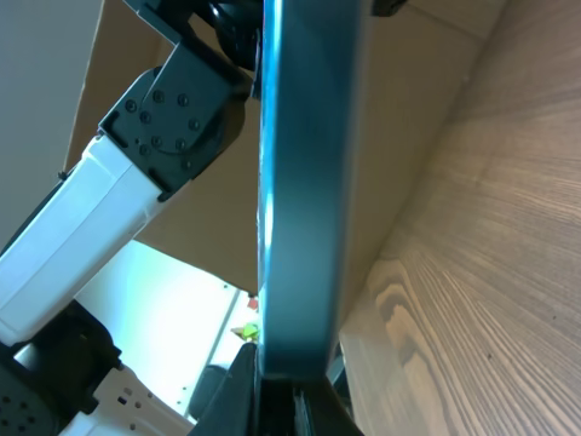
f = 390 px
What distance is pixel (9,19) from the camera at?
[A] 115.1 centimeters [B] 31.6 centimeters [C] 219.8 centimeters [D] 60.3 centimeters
C
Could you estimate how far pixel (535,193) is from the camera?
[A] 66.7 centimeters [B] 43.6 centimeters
B
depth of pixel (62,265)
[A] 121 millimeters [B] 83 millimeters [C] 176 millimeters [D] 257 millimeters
D
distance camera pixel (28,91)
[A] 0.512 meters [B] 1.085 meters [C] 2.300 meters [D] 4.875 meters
C
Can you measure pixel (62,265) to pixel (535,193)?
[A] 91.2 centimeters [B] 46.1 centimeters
B
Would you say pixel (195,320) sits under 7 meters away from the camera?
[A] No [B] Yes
B
